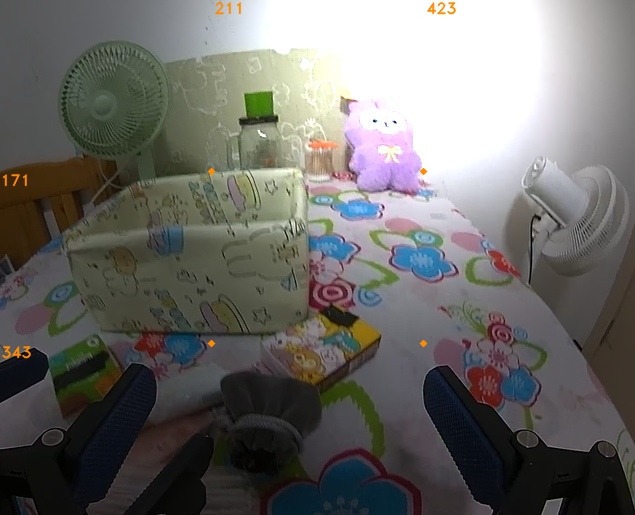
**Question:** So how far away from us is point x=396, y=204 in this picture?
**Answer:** 20.8 in

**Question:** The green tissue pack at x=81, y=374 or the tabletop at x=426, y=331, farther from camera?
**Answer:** the tabletop

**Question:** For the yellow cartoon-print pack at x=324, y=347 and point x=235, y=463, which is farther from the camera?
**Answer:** the yellow cartoon-print pack at x=324, y=347

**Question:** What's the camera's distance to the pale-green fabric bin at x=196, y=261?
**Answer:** 8.6 in

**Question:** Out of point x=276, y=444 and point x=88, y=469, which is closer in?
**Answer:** point x=88, y=469

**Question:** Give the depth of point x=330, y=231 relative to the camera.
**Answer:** 17.0 in

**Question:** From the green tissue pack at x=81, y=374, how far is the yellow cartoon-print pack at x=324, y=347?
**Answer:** 7.0 in

